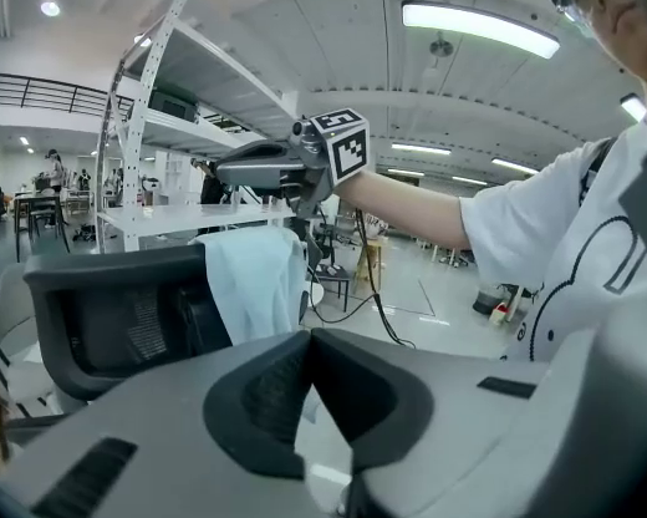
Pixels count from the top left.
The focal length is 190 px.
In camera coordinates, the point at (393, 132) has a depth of 11.8 feet.
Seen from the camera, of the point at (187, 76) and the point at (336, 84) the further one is the point at (336, 84).
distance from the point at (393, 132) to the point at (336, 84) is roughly 7.0 feet
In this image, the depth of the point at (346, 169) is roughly 0.7 feet.
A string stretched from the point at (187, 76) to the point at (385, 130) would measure 13.6 feet.
